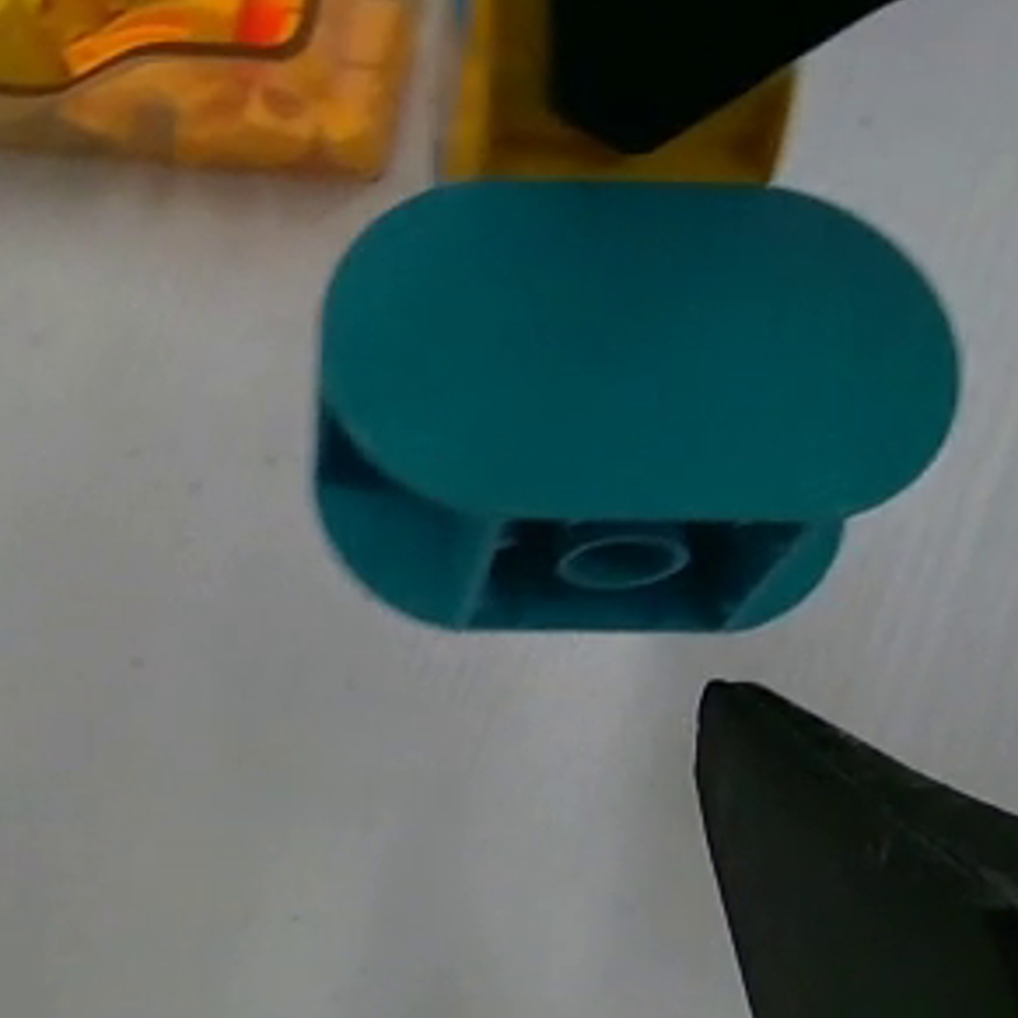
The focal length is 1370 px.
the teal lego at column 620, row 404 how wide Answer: roughly 5.8 cm
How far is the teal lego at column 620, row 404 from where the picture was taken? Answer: roughly 12.6 cm
